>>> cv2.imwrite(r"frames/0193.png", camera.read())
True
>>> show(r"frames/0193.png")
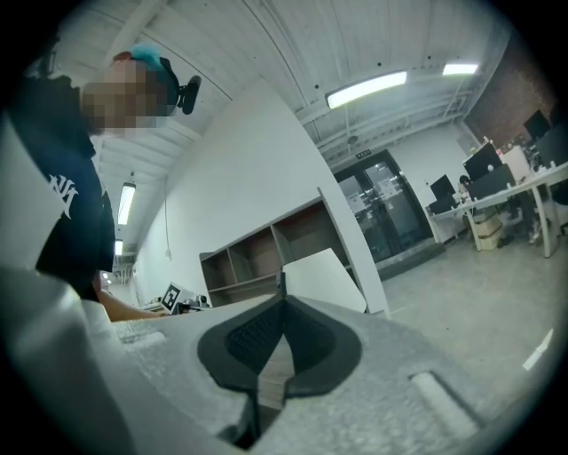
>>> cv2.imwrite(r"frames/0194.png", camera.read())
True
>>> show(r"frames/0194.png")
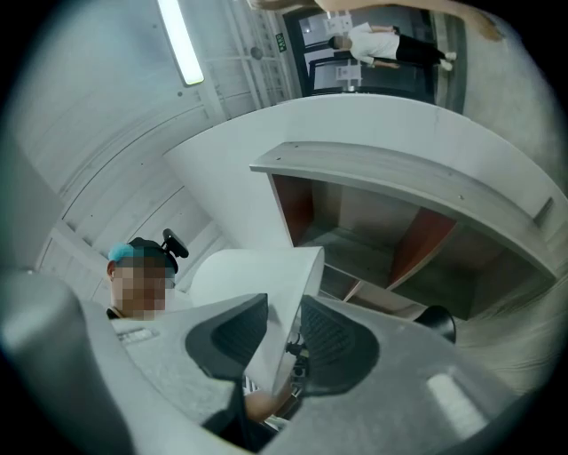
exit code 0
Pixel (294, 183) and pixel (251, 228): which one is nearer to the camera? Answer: pixel (294, 183)
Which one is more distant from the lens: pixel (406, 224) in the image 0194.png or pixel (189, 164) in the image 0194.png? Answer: pixel (189, 164) in the image 0194.png
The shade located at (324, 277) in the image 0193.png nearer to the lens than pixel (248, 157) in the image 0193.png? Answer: Yes
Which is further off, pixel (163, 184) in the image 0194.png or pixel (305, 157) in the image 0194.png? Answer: pixel (163, 184) in the image 0194.png
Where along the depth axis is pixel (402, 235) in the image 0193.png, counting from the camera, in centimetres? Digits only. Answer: 236.3
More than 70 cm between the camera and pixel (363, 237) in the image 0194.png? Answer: No
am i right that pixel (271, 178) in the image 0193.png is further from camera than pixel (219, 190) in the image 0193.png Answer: No
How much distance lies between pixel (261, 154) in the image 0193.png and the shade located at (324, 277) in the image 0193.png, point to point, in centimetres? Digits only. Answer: 85.0
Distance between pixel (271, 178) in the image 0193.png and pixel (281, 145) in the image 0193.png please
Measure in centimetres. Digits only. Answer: 23.0
